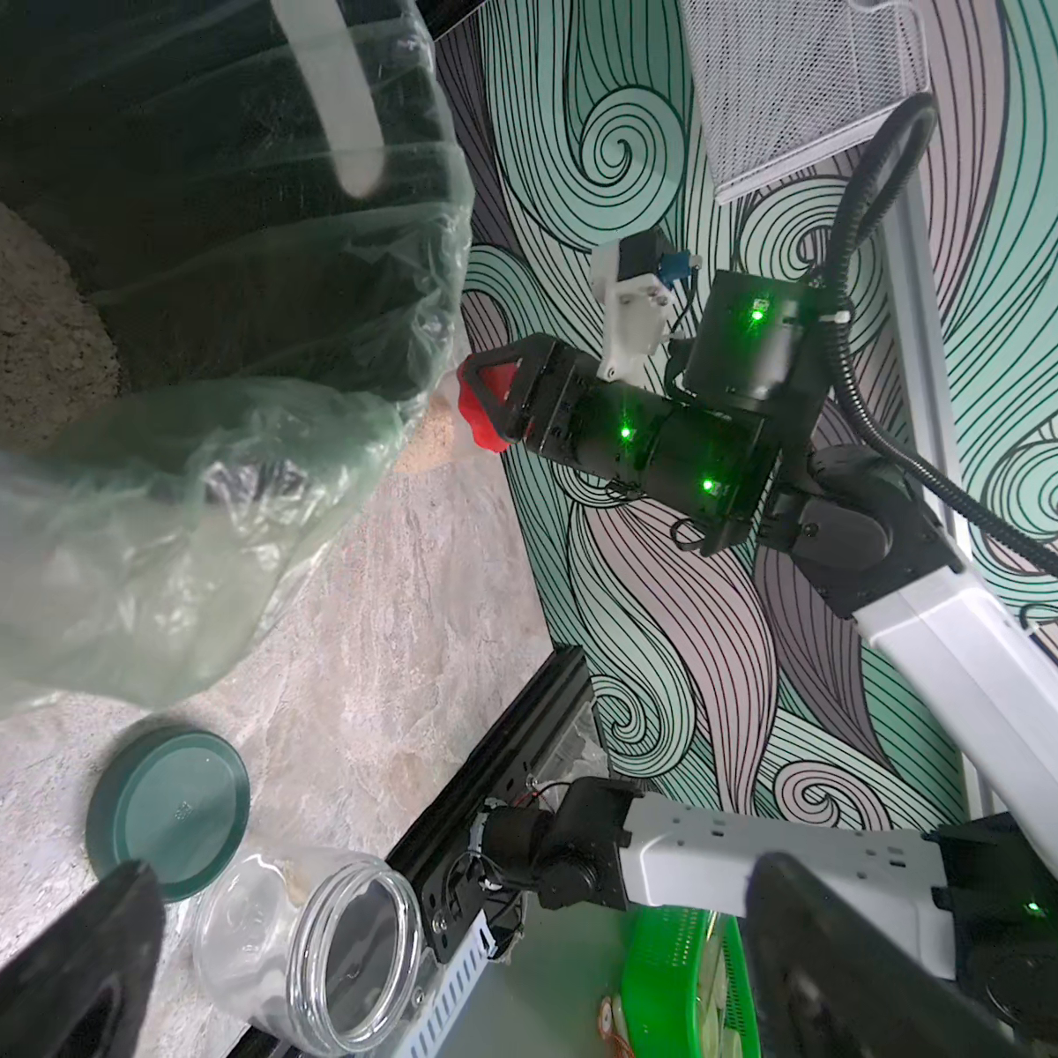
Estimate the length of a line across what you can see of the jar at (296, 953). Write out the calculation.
Physical span ≈ 12.5 cm
Endpoints: (193, 953), (420, 953)
Span in pixels = 420 - 193 = 227 px
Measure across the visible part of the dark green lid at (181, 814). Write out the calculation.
Physical span ≈ 8.3 cm
Endpoints: (98, 783), (242, 837)
Span in pixels = √((242 - 98)² + (837 - 783)²) = 154 px
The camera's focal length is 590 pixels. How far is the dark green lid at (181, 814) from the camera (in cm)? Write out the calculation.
Depth = focal length · physical span / span in pixels = 590 · 8.3 / 154 = 31.8 cm
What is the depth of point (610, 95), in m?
0.605
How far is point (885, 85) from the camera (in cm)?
45.3
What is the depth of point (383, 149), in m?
0.181
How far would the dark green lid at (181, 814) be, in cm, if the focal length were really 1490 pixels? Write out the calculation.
Depth = focal length · physical span / span in pixels = 1490 · 8.3 / 154 = 80.3 cm
